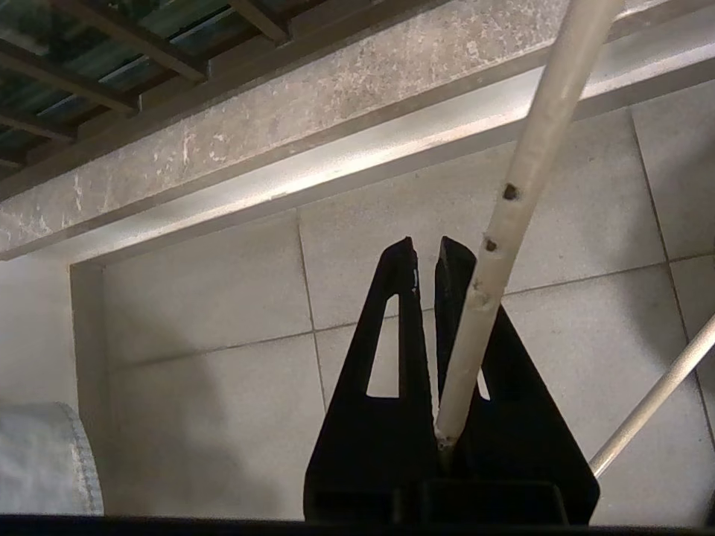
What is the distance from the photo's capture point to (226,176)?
2.346 feet

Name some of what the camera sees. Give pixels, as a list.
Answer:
- hanger (501, 246)

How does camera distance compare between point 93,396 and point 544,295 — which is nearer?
point 544,295

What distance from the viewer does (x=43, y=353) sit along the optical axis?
1.067m

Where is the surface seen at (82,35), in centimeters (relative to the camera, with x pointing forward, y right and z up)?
(56.9, -31.5, 26.7)

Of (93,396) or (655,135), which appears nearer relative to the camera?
(655,135)

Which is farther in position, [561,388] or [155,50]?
[561,388]

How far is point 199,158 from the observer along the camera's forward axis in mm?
702

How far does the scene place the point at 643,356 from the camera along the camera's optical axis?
0.678 metres

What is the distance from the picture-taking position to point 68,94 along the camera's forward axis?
0.682m

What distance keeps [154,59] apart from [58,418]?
43.5cm

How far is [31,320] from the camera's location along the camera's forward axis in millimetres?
1059

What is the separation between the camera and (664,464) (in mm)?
655

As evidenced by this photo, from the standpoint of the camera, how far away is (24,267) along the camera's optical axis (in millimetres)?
1066

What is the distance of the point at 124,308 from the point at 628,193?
3.551 feet

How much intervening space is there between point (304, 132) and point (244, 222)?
1.408 feet

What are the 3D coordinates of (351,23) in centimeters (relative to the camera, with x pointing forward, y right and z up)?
(54.9, -0.5, 27.8)

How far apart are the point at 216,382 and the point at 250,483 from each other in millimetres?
219
